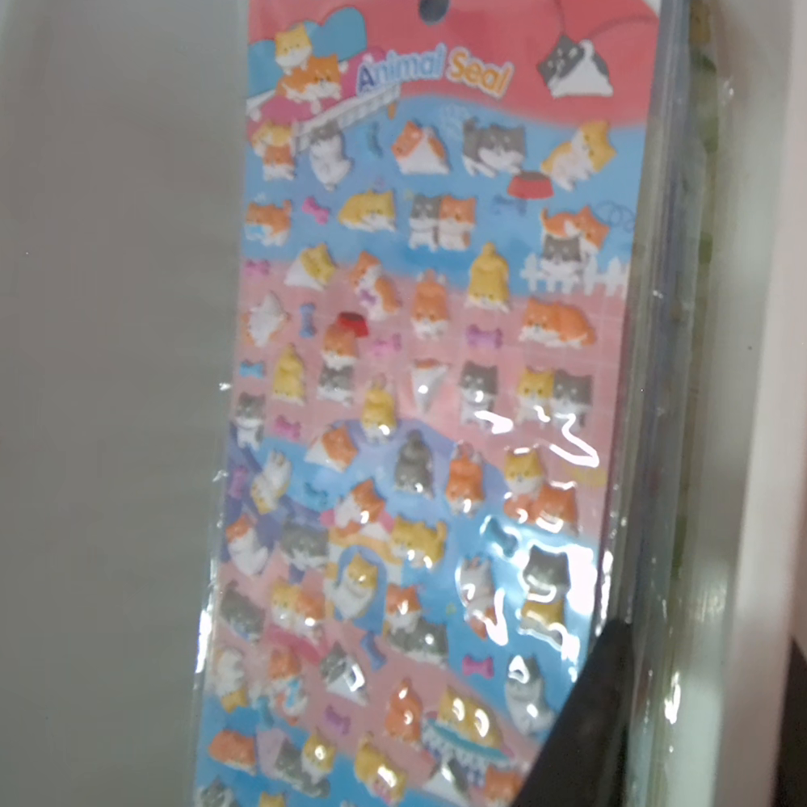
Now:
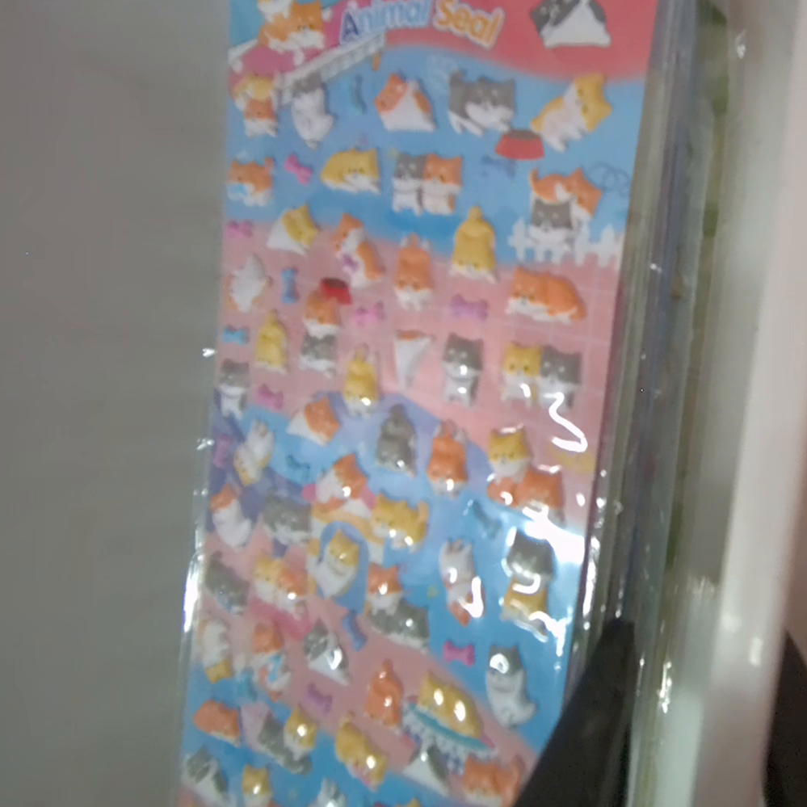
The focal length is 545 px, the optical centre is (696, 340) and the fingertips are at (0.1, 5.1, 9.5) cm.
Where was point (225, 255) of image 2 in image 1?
[243, 293]
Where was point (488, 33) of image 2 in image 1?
[498, 84]
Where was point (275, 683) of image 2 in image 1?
[292, 709]
